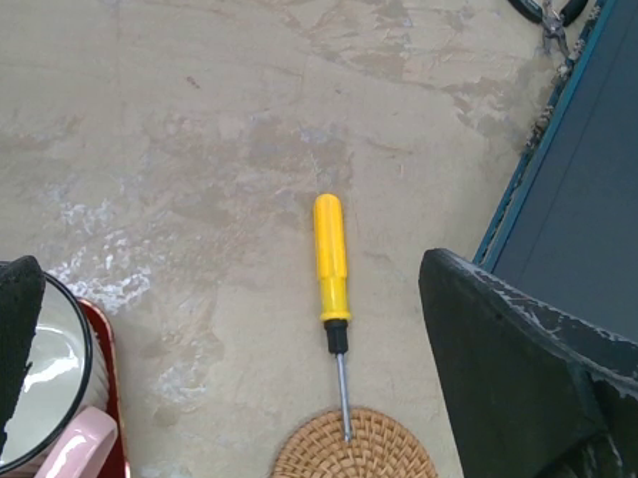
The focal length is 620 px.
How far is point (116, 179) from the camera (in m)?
0.402
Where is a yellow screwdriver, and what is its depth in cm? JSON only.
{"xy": [327, 207], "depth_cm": 39.2}
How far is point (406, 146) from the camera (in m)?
0.434
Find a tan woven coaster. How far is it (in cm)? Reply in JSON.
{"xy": [377, 467], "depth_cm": 34.1}
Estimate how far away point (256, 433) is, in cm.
34.6
